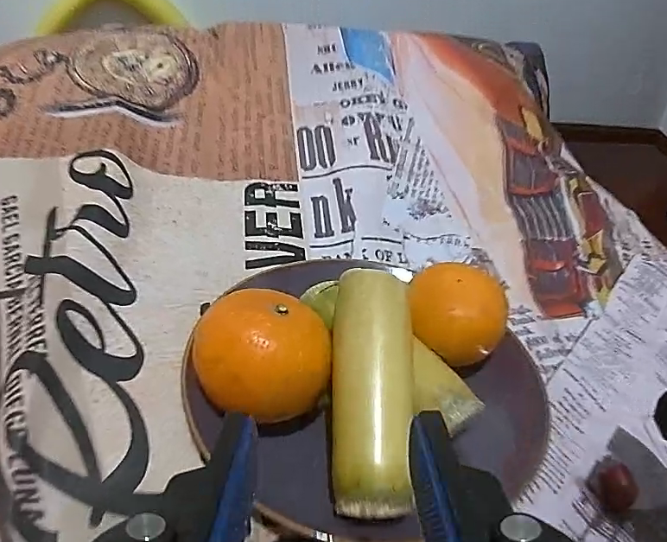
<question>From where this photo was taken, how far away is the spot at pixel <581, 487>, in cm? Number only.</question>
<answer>25.2</answer>
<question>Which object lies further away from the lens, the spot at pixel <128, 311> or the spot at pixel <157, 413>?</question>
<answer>spot at pixel <128, 311></answer>
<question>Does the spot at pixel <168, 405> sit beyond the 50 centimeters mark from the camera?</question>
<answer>No</answer>
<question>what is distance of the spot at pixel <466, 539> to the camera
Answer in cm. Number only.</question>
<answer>7.4</answer>
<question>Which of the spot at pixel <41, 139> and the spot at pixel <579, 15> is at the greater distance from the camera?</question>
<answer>spot at pixel <579, 15></answer>
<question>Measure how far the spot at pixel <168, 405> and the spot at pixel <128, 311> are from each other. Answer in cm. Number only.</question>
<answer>7.5</answer>
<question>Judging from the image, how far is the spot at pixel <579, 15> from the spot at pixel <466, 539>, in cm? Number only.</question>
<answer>182.0</answer>
